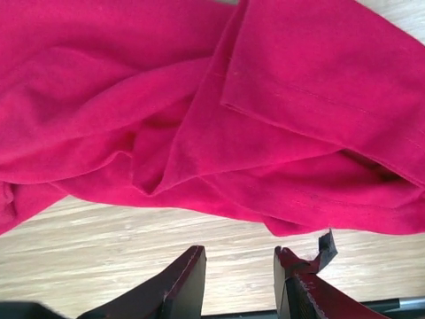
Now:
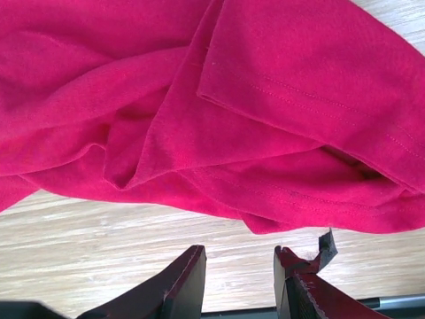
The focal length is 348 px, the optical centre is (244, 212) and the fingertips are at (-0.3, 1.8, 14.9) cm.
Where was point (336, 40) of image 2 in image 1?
[354, 46]
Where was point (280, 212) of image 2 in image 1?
[300, 214]
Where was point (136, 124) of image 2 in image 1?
[162, 132]
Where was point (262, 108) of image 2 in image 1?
[282, 114]
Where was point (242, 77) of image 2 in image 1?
[264, 85]
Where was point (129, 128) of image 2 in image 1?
[155, 136]
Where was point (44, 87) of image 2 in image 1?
[75, 99]
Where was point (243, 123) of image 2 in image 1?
[264, 129]
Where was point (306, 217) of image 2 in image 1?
[326, 219]
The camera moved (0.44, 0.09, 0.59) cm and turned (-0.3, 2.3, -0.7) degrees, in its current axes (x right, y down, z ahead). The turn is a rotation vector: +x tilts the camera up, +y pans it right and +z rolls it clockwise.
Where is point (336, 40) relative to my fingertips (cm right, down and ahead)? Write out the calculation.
In image 1: (354, 46)
Lens distortion: small
With the camera's turn undone = (354, 46) rotated by (0.3, -2.3, 0.7) degrees = (341, 47)
Disparity in y = 47 − 40 = 7 px, too small to triangulate
Depth ≈ 16.9 cm
Right of the camera = (x − centre x) × depth ÷ focal length = (336 − 244) × 16.9 ÷ 348 = 4.5 cm
Down from the camera = (y − centre y) × depth ÷ focal length = (40 − 212) × 16.9 ÷ 348 = -8.4 cm
Offset = (right, down, depth) − fingertips = (4.5, -8.4, 16.9) − (-0.3, 1.8, 14.9) = (4.8, -10.2, 2.0) cm
If I closed now, would that point be between the fingertips? no
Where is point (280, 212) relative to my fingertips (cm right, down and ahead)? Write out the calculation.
In image 1: (300, 214)
Lens distortion: small
With the camera's turn undone = (300, 214) rotated by (0.3, -2.3, 0.7) degrees = (286, 213)
Disparity in x = 286 − 280 = 6 px, too small to triangulate
Depth ≈ 20.2 cm
Right of the camera = (x − centre x) × depth ÷ focal length = (280 − 244) × 20.2 ÷ 348 = 2.1 cm
Down from the camera = (y − centre y) × depth ÷ focal length = (212 − 212) × 20.2 ÷ 348 = 0.0 cm
Offset = (right, down, depth) − fingertips = (2.1, 0.0, 20.2) − (-0.3, 1.8, 14.9) = (2.4, -1.8, 5.3) cm
If I closed now, would that point be between the fingertips? no
